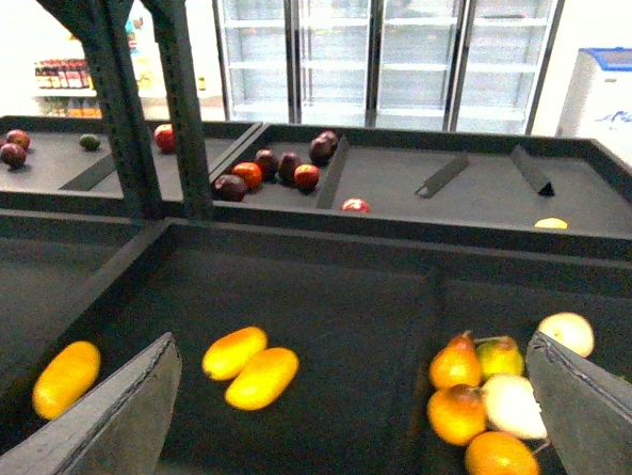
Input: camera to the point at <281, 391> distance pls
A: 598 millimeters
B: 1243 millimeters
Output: A
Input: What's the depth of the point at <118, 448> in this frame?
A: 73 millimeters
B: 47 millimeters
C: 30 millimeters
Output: A
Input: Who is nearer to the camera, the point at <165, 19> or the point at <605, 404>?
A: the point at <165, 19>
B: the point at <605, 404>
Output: B
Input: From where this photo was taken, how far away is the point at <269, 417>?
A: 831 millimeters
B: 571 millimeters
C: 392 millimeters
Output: B
